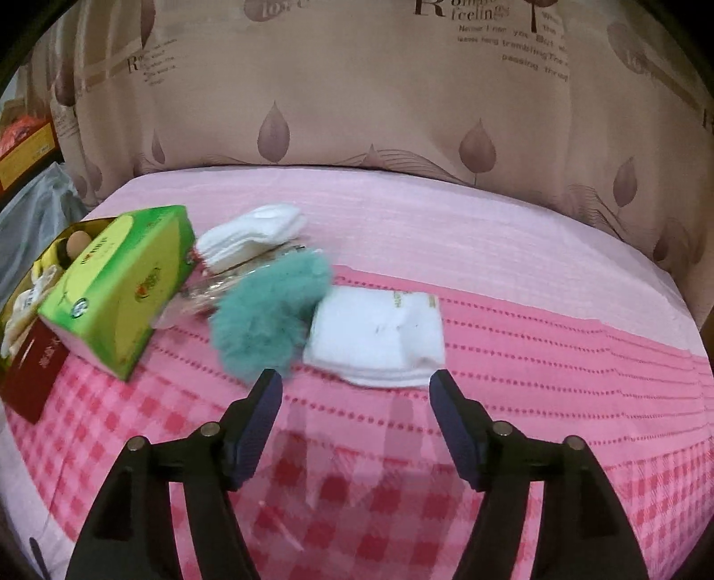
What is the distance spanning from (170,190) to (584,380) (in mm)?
571

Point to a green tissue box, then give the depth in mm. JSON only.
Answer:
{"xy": [121, 286], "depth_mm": 133}

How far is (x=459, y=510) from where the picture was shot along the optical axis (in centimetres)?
10.5

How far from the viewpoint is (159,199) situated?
339 millimetres

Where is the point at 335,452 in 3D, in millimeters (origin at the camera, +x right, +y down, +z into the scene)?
(-11, 78, 128)

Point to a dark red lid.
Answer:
[31,379]

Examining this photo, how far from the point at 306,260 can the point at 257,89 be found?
0.315 m

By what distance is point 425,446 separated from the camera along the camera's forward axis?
13.1 cm

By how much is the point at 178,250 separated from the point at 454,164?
0.332 m

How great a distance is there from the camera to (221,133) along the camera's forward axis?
0.341 metres

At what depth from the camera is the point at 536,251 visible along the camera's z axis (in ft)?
0.821

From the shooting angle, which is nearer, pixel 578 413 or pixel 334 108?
pixel 578 413

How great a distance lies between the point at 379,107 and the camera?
0.283 m

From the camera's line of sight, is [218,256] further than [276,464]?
Yes

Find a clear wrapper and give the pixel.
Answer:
(201, 295)

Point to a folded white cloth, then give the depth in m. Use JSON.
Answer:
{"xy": [379, 339], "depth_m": 0.155}

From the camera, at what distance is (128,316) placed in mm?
140

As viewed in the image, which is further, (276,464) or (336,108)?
(336,108)

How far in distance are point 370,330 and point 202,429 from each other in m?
0.106

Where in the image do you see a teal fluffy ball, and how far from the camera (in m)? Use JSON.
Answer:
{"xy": [268, 312], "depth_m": 0.137}

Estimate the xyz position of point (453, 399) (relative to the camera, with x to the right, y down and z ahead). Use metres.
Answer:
(0.035, 0.035, 0.091)

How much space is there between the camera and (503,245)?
0.829 ft
